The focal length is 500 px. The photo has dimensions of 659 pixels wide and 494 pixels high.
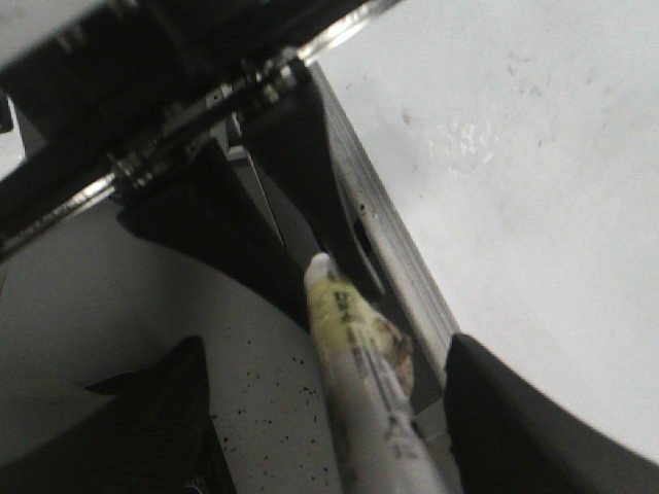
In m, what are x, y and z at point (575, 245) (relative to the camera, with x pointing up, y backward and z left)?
(-0.004, -0.218, -0.104)

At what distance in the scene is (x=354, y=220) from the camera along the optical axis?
0.278 metres

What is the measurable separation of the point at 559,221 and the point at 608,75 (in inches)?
2.63

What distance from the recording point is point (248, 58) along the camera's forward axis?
0.428ft

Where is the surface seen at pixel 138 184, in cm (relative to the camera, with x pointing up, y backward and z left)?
(1.4, -13.7, 5.3)

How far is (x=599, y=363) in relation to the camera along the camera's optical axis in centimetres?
20.6

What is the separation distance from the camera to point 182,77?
0.393 feet

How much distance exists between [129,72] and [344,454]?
9.5 centimetres

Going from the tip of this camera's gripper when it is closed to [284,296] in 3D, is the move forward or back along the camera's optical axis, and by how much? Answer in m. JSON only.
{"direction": "forward", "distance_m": 0.048}

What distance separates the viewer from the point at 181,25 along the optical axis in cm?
11.3

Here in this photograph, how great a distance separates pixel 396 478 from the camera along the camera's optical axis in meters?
0.084

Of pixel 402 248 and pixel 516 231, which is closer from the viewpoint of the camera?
pixel 516 231

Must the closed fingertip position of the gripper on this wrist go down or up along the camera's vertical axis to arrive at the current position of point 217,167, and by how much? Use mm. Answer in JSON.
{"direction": "up", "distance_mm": 52}

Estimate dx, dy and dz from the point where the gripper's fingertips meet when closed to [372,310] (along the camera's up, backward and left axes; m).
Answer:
(0.011, -0.024, -0.010)

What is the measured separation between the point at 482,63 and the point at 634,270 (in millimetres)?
123

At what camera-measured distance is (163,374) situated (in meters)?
0.095

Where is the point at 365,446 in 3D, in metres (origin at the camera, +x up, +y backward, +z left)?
(-0.038, -0.092, -0.006)

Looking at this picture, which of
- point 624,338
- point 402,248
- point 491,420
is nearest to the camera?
point 491,420

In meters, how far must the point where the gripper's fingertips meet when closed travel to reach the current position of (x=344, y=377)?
0.007

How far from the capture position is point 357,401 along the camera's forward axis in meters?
0.102

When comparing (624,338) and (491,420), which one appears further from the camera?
(624,338)

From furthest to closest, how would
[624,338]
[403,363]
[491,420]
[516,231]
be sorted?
[516,231] > [624,338] > [403,363] > [491,420]

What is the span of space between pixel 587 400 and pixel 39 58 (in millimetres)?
220

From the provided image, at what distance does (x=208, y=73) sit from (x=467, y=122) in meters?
0.166

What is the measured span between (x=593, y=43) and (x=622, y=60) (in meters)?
0.015

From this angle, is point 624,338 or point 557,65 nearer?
point 624,338

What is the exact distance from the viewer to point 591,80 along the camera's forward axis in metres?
0.225
